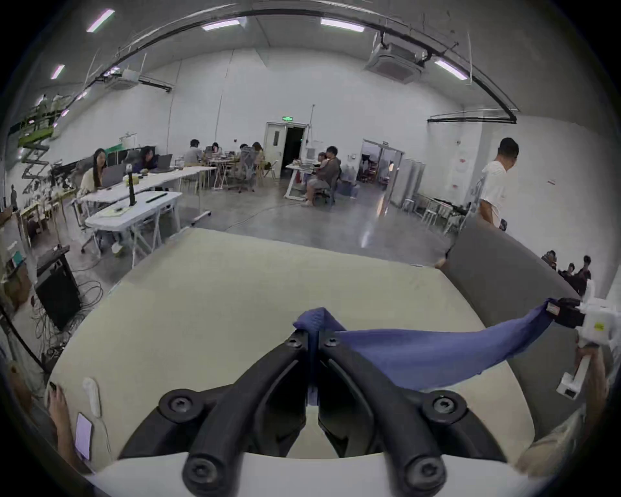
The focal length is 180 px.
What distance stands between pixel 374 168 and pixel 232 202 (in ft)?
19.262

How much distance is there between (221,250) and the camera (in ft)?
3.208

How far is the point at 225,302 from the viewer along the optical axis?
2.172 ft

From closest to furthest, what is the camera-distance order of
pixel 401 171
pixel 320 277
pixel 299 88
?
pixel 320 277, pixel 299 88, pixel 401 171

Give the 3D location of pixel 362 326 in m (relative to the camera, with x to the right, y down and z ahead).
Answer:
(0.206, 0.309, 0.679)

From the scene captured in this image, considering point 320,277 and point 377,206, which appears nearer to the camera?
point 320,277

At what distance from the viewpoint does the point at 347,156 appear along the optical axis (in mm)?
6017

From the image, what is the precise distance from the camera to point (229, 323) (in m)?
0.584

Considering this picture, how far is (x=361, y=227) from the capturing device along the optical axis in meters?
3.393

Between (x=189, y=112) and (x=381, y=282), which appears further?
(x=189, y=112)

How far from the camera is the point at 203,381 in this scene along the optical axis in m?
0.376

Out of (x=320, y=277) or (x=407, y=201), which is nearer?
(x=320, y=277)

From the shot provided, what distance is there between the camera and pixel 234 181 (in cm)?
430.1

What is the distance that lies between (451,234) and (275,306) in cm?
578.1

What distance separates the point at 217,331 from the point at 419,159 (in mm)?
8028

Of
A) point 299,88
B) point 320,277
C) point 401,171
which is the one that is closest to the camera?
point 320,277

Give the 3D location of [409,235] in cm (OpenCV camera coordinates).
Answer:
(210.9, -28.9, 358.7)

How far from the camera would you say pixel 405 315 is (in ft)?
2.477

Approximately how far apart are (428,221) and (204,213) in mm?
6090

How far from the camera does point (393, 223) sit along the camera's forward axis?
416.1 cm

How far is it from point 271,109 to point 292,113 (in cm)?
75.2

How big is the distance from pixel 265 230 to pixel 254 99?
572.3cm

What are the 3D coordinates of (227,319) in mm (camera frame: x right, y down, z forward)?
(-304, 255, 596)
